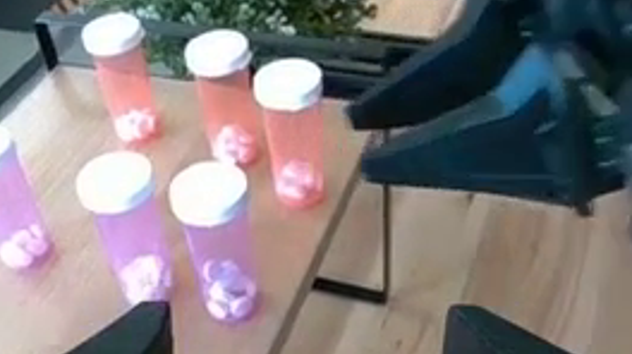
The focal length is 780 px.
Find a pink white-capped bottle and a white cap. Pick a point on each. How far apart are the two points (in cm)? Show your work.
Pink white-capped bottle: pixel (111, 34), depth ≈ 35.6 cm
White cap: pixel (286, 84), depth ≈ 30.5 cm
Offset across the image ≈ 8.4 cm
Depth offset = 35.6 - 30.5 = 5.1 cm
Straight-line distance = √(offset across the image² + depth offset²) = √(8.4² + 5.1²) = 9.8 cm
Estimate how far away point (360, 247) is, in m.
0.523
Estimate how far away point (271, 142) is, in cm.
32.2
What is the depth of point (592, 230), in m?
0.505
